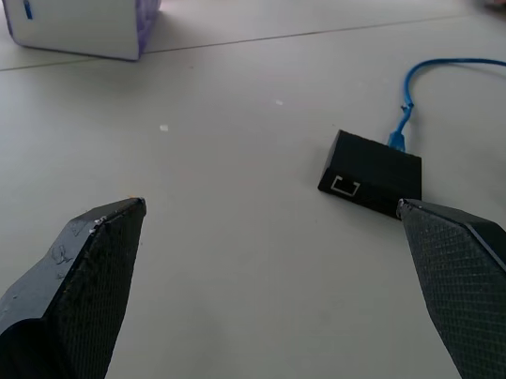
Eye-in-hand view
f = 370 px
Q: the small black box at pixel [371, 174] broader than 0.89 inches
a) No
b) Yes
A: b
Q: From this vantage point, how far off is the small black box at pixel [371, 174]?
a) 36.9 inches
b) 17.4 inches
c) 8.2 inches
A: c
